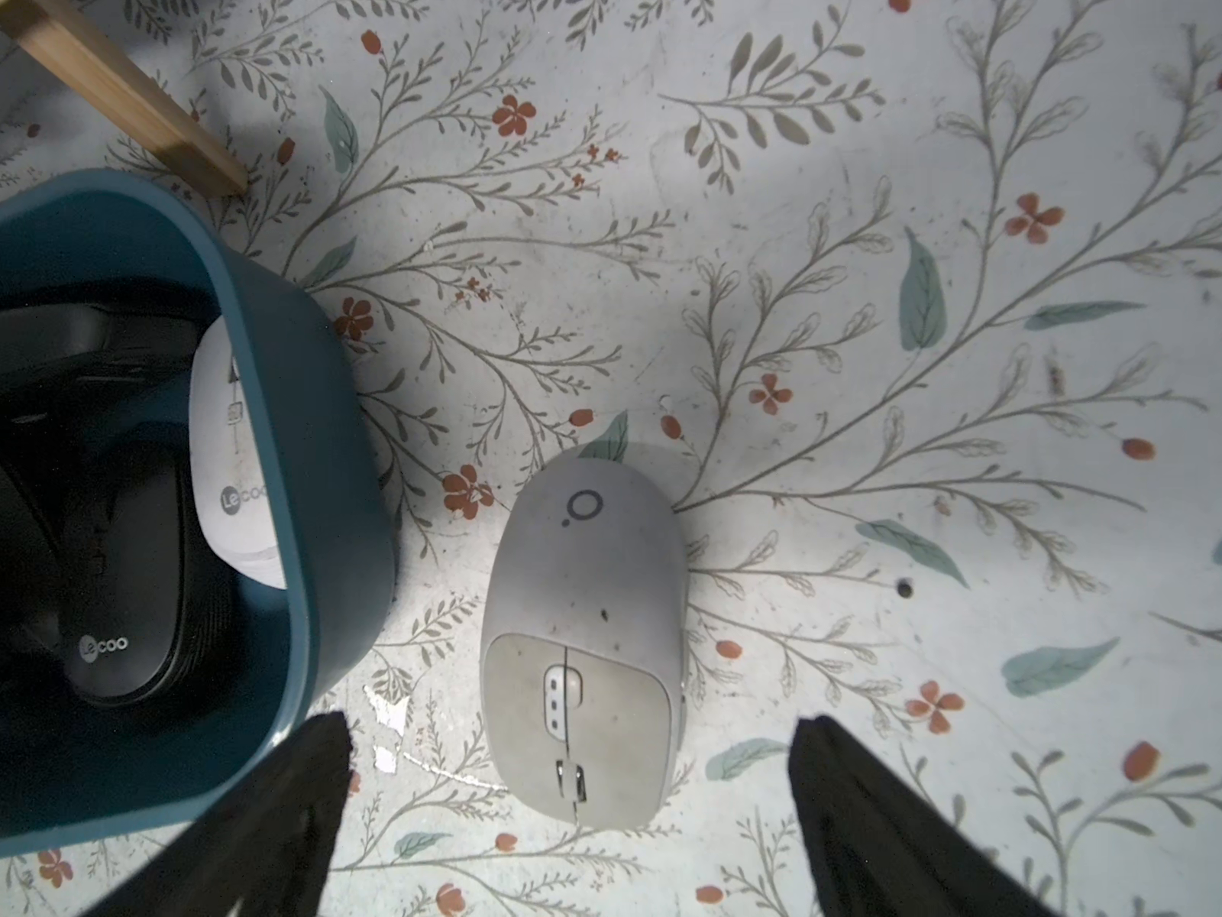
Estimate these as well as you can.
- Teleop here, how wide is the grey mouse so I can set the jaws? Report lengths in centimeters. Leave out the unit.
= 6.0
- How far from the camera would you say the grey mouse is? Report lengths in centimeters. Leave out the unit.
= 14.1
